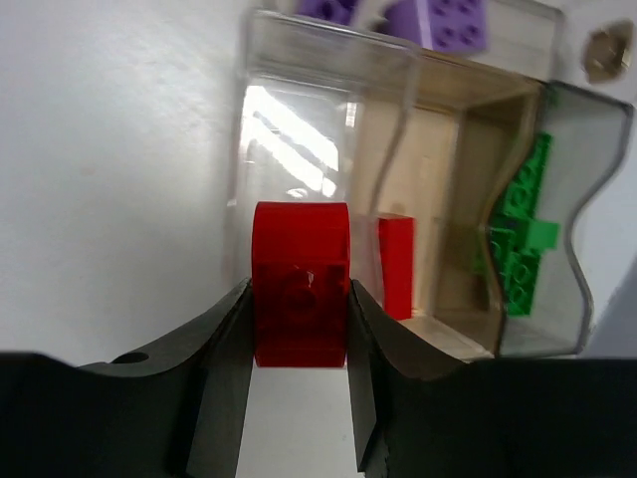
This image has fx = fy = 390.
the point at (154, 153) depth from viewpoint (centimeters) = 21.6
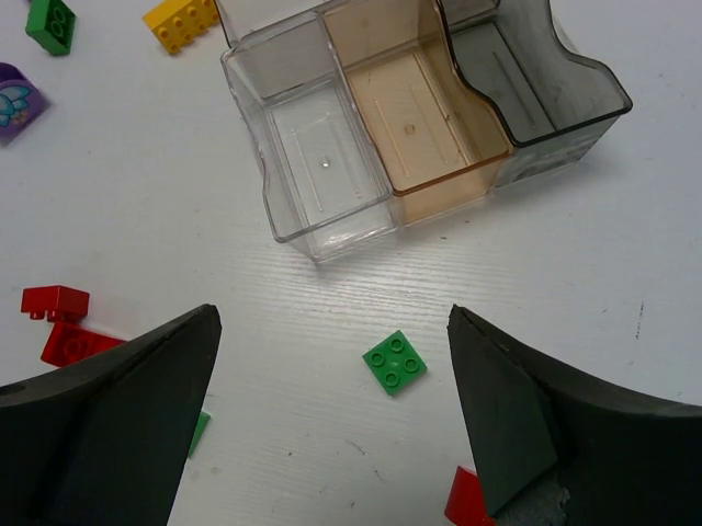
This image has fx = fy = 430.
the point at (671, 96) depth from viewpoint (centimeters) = 32.5
